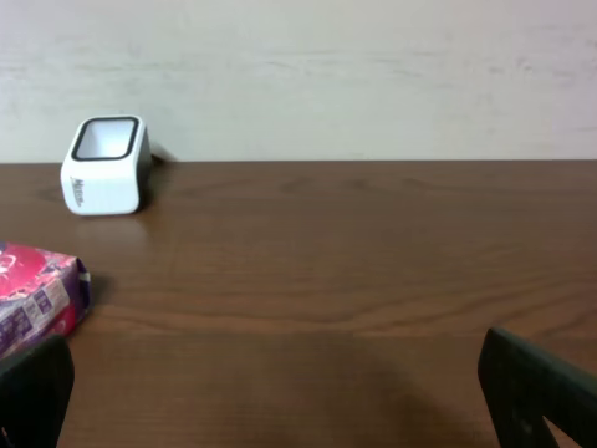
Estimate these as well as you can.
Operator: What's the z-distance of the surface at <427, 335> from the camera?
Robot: 12.7 in
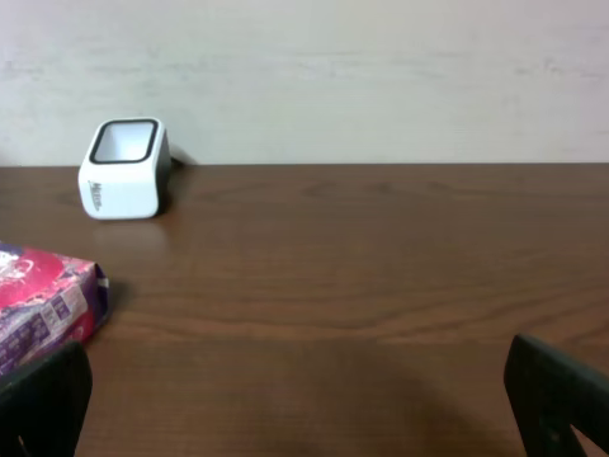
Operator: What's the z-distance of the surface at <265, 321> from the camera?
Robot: 13.3 in
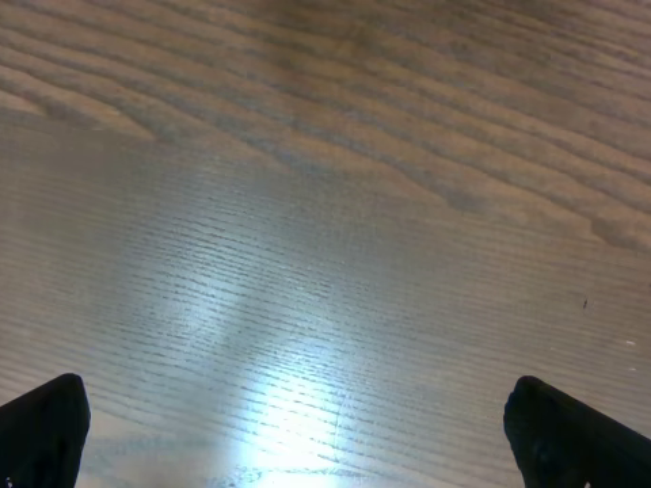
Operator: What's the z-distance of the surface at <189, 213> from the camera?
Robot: 9.4 in
